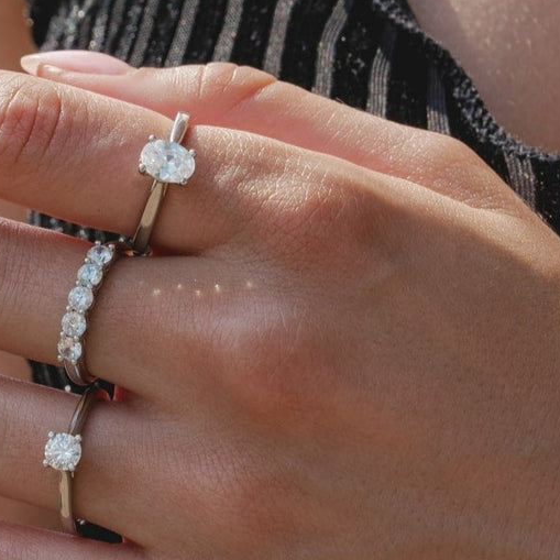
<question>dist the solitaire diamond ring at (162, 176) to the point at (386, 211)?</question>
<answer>1.1 in</answer>
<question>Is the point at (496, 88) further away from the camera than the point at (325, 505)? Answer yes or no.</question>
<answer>yes</answer>
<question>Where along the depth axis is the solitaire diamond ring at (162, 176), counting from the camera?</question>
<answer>11.5 in</answer>
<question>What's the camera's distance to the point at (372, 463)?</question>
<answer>11.5 in</answer>
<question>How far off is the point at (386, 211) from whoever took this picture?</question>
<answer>11.5 in</answer>
